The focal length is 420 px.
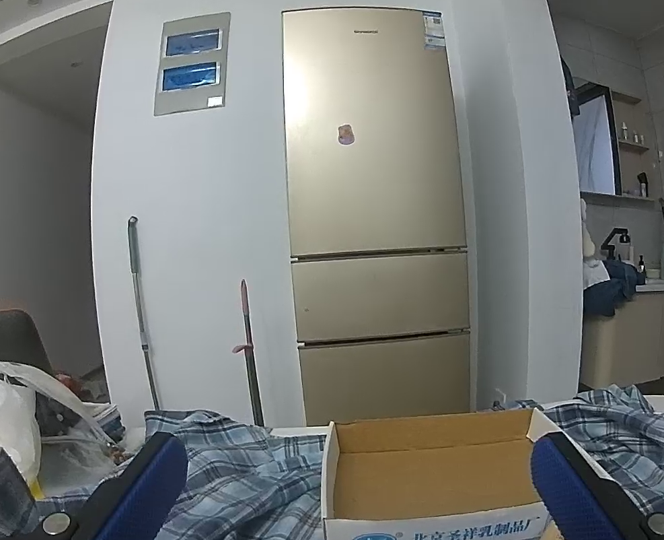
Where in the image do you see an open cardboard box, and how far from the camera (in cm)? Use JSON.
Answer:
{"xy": [432, 490], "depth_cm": 34.5}

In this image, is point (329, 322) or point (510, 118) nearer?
point (329, 322)

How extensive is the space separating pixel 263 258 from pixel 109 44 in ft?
4.532

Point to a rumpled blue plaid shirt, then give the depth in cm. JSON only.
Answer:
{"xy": [240, 507], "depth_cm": 30.6}

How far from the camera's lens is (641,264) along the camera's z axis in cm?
173.5

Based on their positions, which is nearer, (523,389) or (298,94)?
(298,94)

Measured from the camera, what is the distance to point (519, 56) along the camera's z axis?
1.284 meters

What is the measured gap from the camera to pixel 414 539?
0.824 ft

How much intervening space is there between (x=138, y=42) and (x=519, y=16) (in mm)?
1687

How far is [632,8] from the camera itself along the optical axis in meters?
1.484

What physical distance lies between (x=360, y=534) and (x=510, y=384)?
1.402m

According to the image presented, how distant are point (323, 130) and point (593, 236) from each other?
4.702ft

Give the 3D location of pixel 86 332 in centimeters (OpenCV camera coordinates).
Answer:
(-230.8, 52.3, 335.0)

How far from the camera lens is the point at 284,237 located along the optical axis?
1699 millimetres

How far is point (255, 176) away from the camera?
168.7 centimetres

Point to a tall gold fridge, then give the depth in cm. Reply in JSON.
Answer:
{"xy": [378, 211], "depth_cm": 119.6}

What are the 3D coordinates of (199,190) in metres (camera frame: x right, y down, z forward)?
(-0.562, -0.342, 1.677)

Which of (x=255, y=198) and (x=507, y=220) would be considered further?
(x=255, y=198)

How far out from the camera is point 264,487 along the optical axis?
362 millimetres

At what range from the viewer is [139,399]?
5.508 feet
